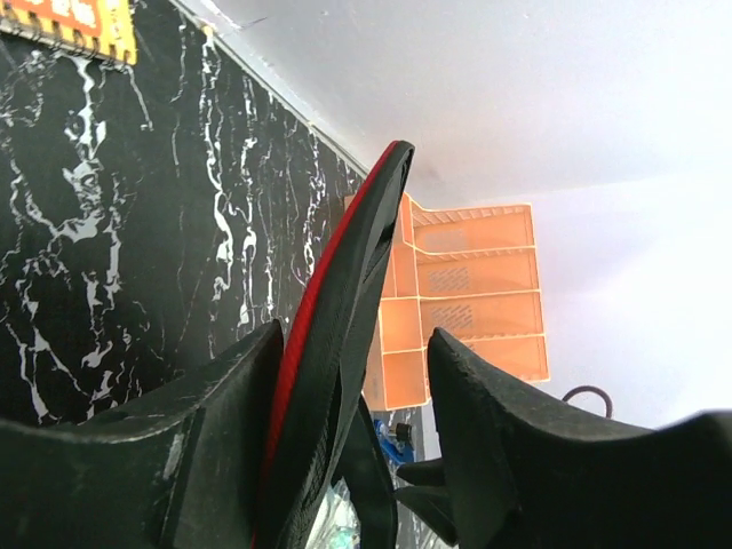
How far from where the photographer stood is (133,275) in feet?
0.985

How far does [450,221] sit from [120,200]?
73.0cm

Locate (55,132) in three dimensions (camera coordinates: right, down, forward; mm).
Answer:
(-176, -85, 258)

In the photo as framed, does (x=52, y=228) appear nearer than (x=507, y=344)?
Yes

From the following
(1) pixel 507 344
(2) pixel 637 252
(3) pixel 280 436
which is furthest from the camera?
(2) pixel 637 252

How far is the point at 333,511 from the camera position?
45.1cm

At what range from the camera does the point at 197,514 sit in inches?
3.02

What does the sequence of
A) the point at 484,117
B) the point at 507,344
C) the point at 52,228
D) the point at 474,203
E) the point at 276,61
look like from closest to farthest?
the point at 52,228 < the point at 276,61 < the point at 484,117 < the point at 507,344 < the point at 474,203

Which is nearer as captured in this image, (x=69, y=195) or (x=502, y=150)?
(x=69, y=195)

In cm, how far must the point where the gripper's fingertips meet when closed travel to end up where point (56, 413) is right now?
19.5

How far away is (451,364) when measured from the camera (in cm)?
11.2

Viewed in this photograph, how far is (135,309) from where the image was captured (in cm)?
29.9

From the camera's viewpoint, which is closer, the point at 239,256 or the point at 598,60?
the point at 239,256

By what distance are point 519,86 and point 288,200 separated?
0.343 metres

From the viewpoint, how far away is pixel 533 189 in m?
0.999

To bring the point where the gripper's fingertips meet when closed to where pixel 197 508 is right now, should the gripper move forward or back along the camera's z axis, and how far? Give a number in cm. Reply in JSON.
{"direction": "back", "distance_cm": 7.3}

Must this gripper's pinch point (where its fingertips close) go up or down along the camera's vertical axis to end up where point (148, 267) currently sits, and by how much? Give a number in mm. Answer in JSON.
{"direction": "up", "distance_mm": 26}

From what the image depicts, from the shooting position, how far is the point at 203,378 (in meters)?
0.097

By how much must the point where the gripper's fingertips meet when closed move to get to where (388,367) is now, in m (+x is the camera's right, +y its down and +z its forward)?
(0.048, 0.120, 0.541)

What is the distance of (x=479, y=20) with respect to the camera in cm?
45.8

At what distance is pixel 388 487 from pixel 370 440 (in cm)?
6.5

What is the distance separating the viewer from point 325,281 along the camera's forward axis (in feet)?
0.374

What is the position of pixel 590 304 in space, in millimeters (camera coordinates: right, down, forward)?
(504, 59, 965)

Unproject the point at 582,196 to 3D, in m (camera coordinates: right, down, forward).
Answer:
(0.501, -0.182, 0.993)

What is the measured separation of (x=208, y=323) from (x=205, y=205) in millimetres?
99

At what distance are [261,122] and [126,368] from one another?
0.989 ft

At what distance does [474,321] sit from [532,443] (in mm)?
887
